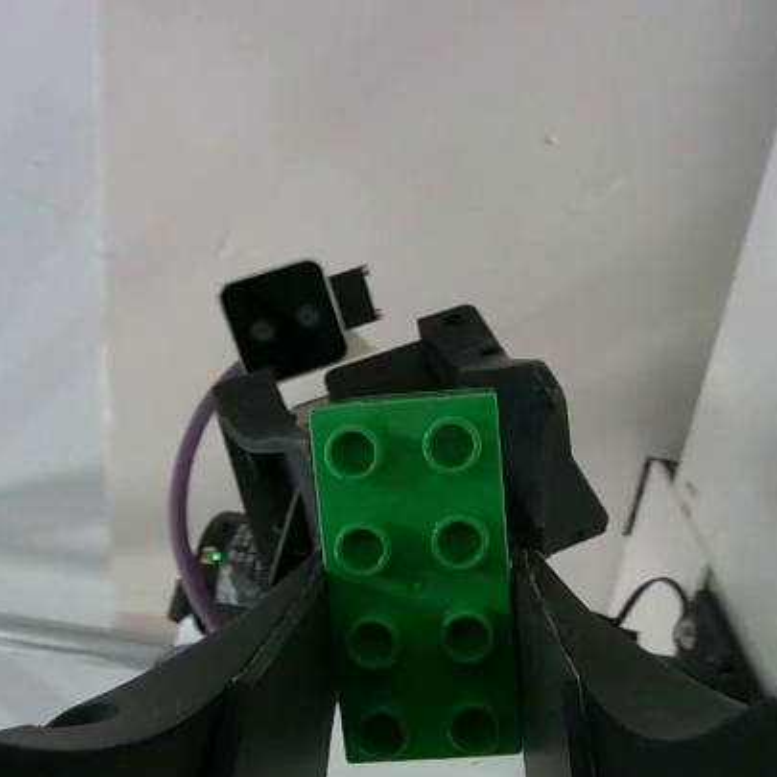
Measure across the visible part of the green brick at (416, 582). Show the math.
Physical size ≈ 6.2 cm
Endpoints: (402, 395), (431, 759)
Size in pixels = √((431 - 402)² + (759 - 395)²) = 365 px
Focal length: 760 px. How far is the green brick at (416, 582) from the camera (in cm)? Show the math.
Depth = focal length × physical size / size in pixels = 760 × 6.2 / 365 = 12.9 cm
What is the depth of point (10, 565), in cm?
87.3
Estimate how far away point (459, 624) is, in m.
0.127
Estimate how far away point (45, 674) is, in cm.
89.6
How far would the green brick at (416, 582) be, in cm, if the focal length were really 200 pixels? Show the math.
Depth = focal length × physical size / size in pixels = 200 × 6.2 / 365 = 3.4 cm
